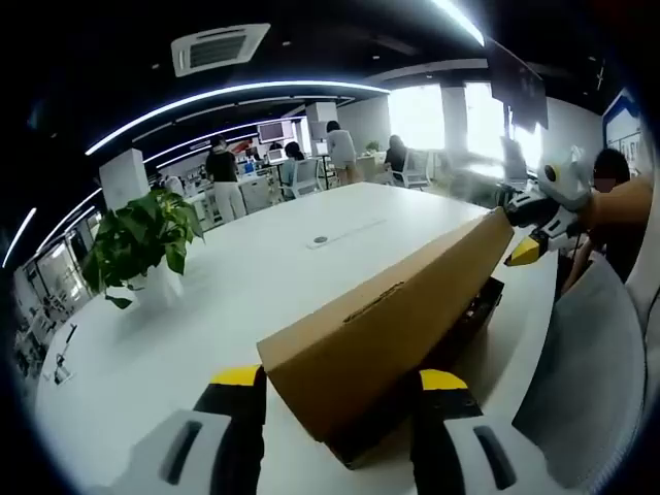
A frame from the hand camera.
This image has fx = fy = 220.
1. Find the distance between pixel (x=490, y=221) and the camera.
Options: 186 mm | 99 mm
186 mm
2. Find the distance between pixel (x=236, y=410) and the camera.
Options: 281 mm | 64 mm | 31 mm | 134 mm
64 mm
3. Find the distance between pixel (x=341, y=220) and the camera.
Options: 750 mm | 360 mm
750 mm
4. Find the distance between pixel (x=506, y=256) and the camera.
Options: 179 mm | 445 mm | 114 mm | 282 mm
445 mm
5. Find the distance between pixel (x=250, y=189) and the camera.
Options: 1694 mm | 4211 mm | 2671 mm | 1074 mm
2671 mm
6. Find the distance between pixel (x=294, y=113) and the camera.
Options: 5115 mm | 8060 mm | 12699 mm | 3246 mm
5115 mm
